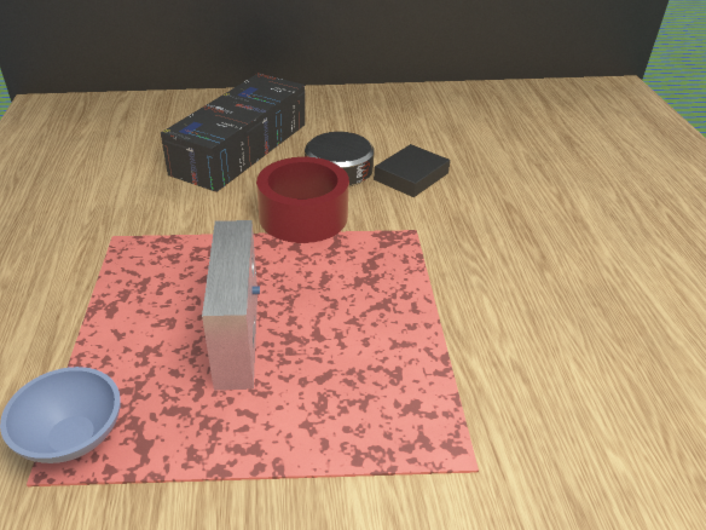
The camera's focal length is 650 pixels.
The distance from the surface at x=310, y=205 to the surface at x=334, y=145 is 0.16 m.
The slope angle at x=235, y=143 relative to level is 90 deg.
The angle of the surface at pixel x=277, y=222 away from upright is 0 deg.
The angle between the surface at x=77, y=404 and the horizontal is 41 deg.
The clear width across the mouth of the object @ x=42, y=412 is 0.08 m.
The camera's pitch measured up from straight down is 51 deg.
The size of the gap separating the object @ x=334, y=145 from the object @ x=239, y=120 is 0.06 m.
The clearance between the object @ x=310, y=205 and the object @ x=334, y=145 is 0.02 m.
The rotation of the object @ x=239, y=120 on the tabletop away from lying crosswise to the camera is 62 deg.
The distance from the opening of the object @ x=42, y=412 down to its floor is 0.03 m.
